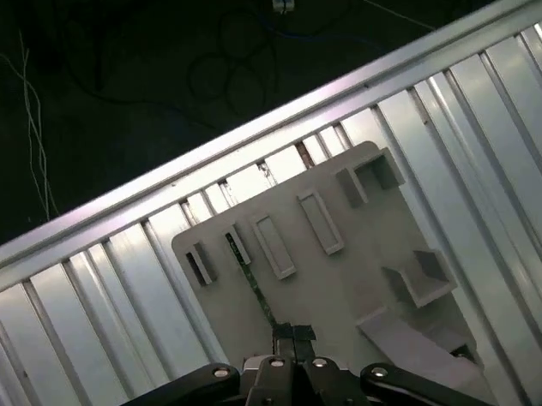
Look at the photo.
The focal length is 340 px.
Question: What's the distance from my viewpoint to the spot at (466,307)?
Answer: 31 cm

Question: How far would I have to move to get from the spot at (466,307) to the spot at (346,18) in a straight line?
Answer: 114 cm

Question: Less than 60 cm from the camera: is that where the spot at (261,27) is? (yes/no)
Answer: no

